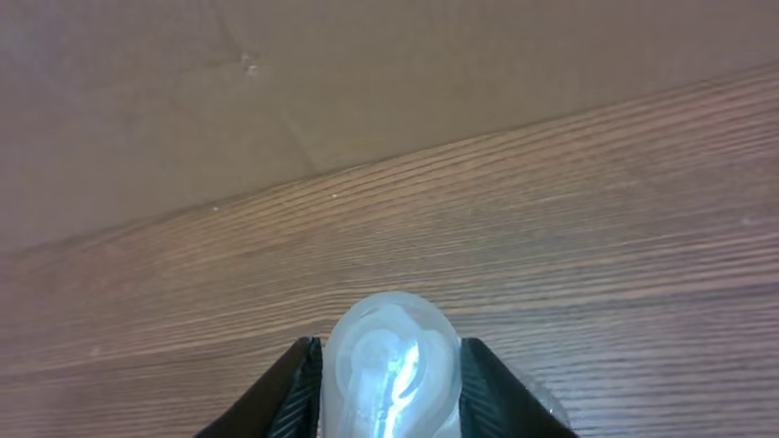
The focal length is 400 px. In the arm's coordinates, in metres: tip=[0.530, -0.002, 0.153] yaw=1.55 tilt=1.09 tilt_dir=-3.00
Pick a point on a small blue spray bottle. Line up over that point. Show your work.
Small blue spray bottle: pixel (390, 364)
Where the gripper would land: (388, 365)
Gap right in the image ≈ 0.001 m
Gap up in the image ≈ 0.000 m
Image right, in the arm's axes = (cos(yaw), sin(yaw)) = (cos(1.55), sin(1.55)) = (0.021, 1.000)
Image up, in the arm's axes = (-sin(yaw), cos(yaw)) = (-1.000, 0.021)
Move = gap right × image right + gap up × image up = 0.001 × (0.021, 1.000) + 0.000 × (-1.000, 0.021) = (0.000, 0.001) m
New position = tip + move = (0.530, -0.002) + (0.000, 0.001) = (0.530, -0.001) m
Distance to move = √(0.000² + 0.001²) = 0.001 m
Lined up to begin with (within 0.02 m)? 0.001 < 0.02, so yes
